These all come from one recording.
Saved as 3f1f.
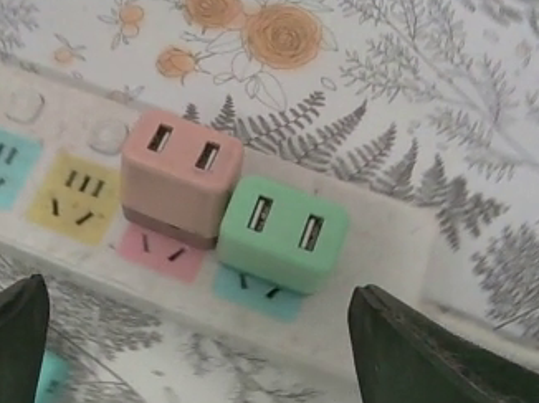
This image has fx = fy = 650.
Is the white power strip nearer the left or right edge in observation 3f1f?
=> right
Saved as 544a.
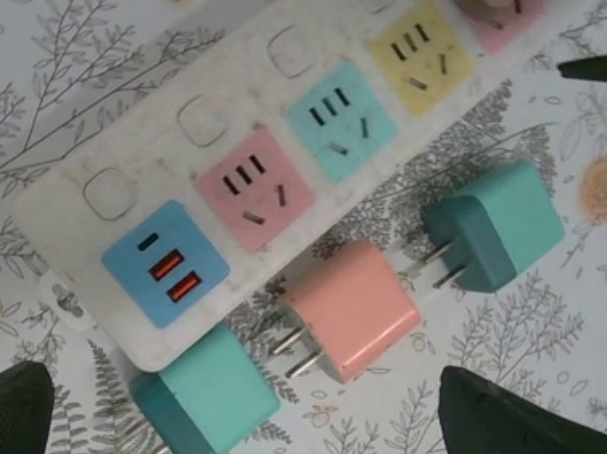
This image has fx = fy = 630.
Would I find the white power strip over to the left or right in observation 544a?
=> left
